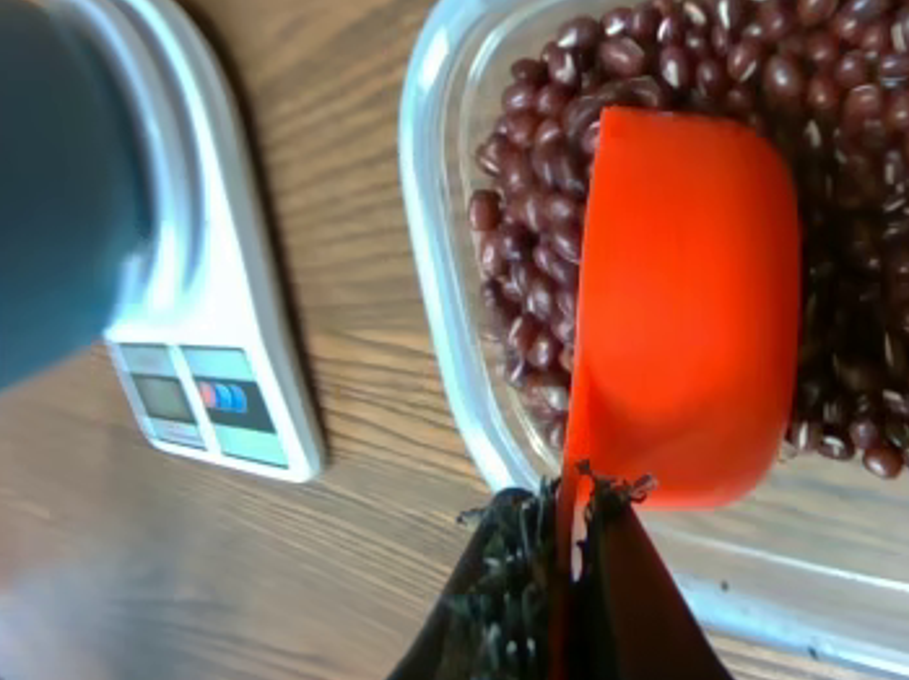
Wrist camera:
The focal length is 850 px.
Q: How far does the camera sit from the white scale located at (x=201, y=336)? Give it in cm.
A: 36 cm
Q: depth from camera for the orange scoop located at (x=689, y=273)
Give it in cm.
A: 11 cm
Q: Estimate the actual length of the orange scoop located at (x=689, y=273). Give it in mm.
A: 56 mm
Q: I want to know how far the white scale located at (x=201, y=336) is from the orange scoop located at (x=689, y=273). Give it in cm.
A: 30 cm
